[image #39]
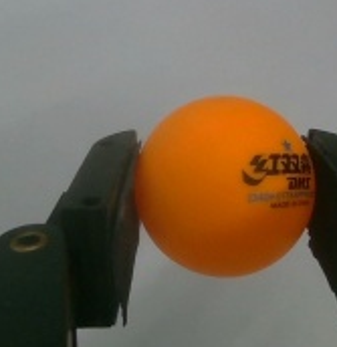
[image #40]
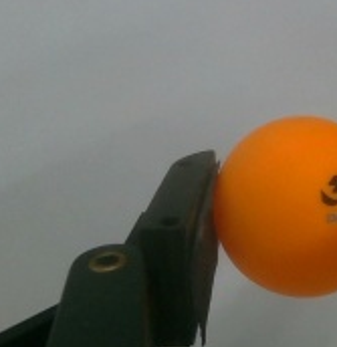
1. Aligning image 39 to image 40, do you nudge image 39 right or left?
right
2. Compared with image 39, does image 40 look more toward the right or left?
left
